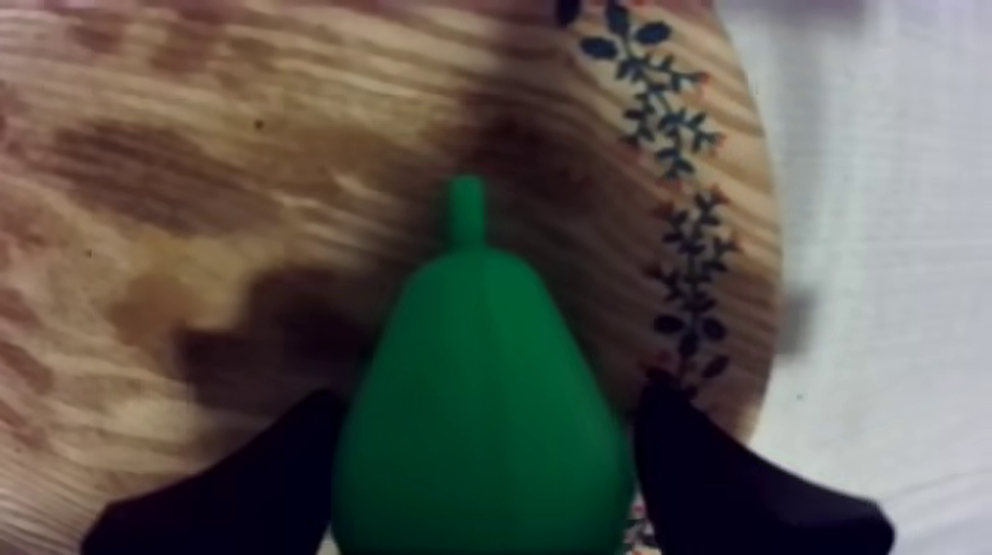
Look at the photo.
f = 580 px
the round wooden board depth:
114 mm
